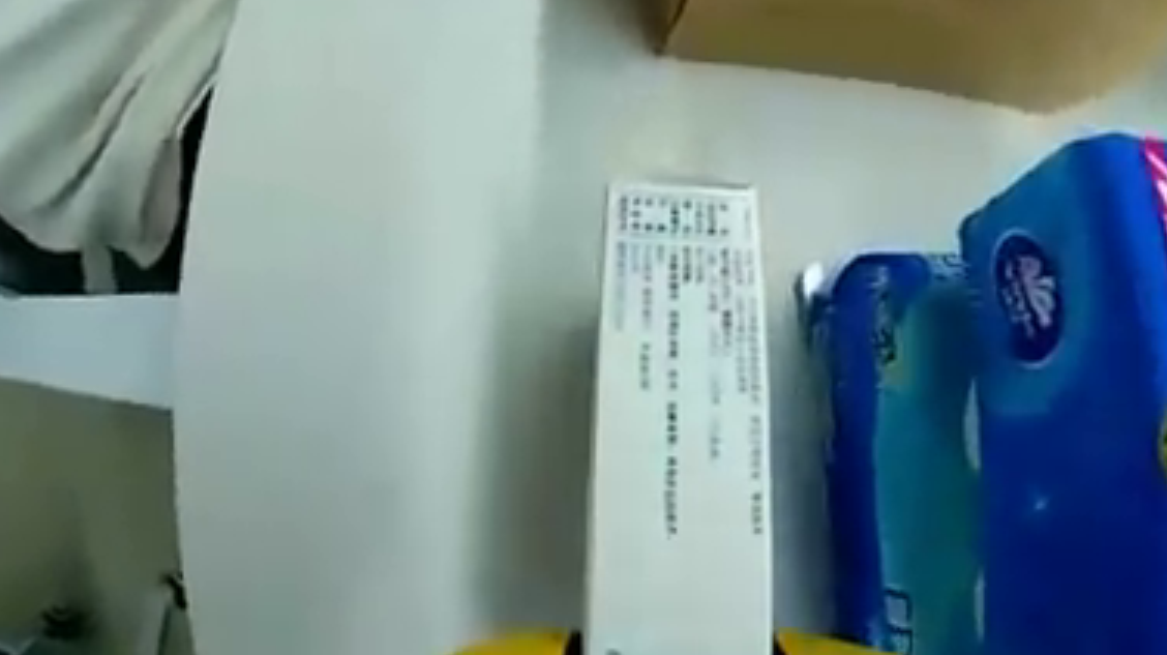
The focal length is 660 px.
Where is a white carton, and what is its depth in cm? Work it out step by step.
Pixel: (678, 560)
Edge pixels: (591, 524), (768, 524)
Size in the image = 768 − 591 = 177 px
True size ≈ 2.6 cm
Distance = focal length × true size / size in the image = 660 × 2.6 / 177 = 9.7 cm
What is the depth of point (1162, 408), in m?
0.068
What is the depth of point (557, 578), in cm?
16.2
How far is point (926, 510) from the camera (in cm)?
13.0
